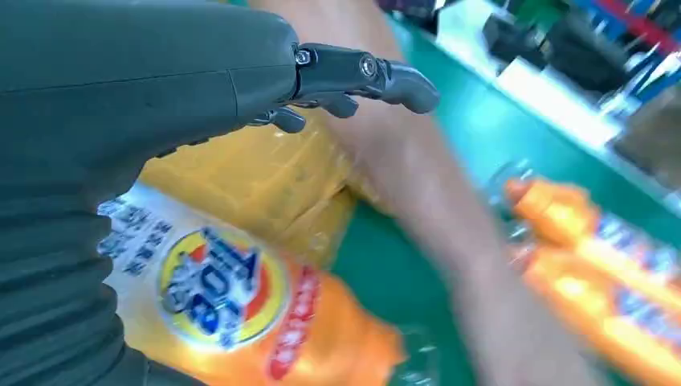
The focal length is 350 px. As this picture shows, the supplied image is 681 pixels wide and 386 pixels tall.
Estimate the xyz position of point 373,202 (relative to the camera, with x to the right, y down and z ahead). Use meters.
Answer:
(0.029, 0.008, 0.362)

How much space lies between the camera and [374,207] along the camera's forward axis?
14.33 inches

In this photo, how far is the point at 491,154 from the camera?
54.2 centimetres

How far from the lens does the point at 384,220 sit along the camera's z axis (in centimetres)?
36.4

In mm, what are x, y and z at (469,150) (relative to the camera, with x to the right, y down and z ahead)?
(188, -67, 525)

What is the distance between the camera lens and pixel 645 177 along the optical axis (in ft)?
2.53

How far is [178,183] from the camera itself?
10.85 inches

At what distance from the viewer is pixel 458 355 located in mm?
306

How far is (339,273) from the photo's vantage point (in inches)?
11.85

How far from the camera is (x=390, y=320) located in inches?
11.66

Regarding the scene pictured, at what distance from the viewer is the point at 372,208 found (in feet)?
1.20
